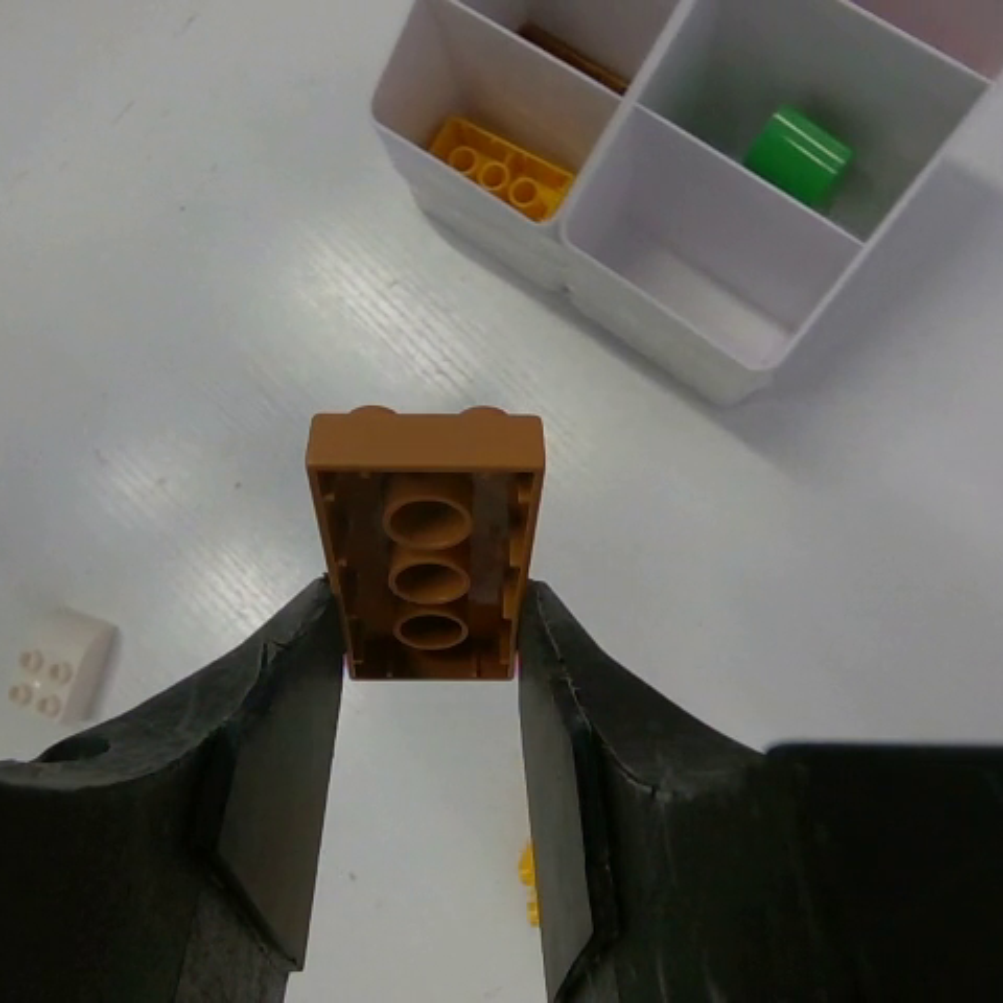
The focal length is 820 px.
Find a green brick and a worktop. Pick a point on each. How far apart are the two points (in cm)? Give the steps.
Green brick: at (799, 151), depth ≈ 29.2 cm
Worktop: at (26, 251), depth ≈ 42.8 cm
Difference in the image plane ≈ 35.0 cm
Depth difference = 42.8 − 29.2 = 13.6 cm
Straight-line distance = √(difference in the image plane² + depth difference²) = √(35.0² + 13.6²) = 37.5 cm
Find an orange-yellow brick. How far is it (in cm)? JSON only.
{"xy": [496, 168], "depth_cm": 36.6}
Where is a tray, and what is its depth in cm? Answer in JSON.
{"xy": [694, 356], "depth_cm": 31.4}
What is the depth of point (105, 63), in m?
0.43
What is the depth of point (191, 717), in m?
0.09
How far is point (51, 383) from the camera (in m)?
0.42
